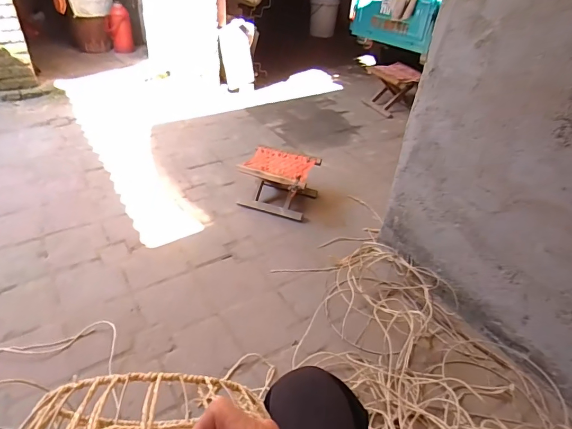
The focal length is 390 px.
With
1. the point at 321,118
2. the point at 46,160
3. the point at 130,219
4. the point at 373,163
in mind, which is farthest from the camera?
the point at 321,118

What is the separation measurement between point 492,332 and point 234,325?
77.8 centimetres

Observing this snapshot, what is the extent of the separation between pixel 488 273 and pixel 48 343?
4.122 feet

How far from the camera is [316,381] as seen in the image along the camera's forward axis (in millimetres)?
489

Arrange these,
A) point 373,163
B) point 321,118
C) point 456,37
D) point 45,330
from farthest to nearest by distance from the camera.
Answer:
point 321,118 > point 373,163 > point 45,330 > point 456,37

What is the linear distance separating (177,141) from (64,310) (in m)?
1.21

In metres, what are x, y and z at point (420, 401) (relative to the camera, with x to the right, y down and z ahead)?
(0.350, 0.491, 1.049)

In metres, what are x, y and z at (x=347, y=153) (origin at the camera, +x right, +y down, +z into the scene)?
(0.339, -0.340, 2.196)

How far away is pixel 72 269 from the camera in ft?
4.18

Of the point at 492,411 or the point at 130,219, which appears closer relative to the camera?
the point at 492,411

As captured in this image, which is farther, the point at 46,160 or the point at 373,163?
the point at 373,163

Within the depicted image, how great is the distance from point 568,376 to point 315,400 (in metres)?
0.93

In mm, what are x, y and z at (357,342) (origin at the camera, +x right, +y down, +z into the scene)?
(206, 374, 1156)

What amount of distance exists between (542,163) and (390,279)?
62.9 centimetres

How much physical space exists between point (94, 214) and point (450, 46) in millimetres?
1368

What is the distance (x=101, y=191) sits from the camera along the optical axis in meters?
1.66

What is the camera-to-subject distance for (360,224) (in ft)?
5.38

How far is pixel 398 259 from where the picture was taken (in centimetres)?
135.5

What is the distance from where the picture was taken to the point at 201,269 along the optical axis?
1349 millimetres

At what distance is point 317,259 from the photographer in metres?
1.41

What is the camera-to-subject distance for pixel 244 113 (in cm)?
257.9

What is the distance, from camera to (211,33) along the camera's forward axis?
8.428 feet

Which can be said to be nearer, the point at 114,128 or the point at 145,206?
the point at 145,206
